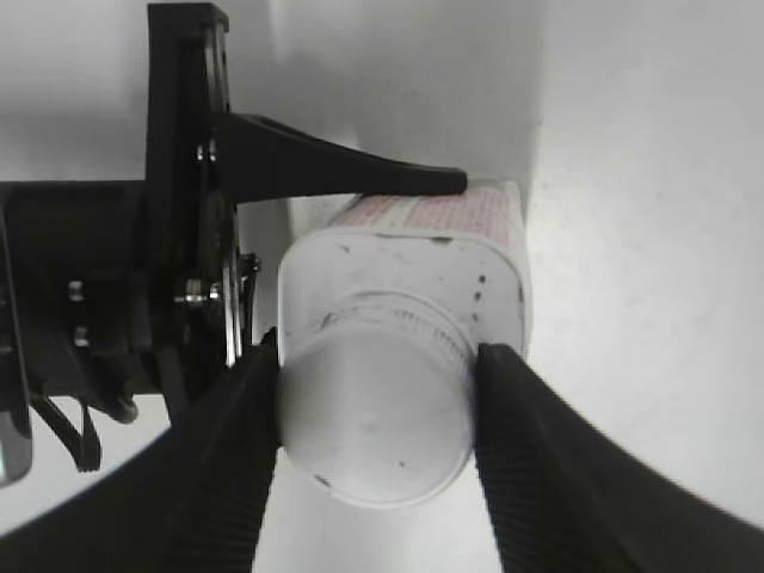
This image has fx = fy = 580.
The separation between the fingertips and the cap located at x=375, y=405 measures 2 centimeters.
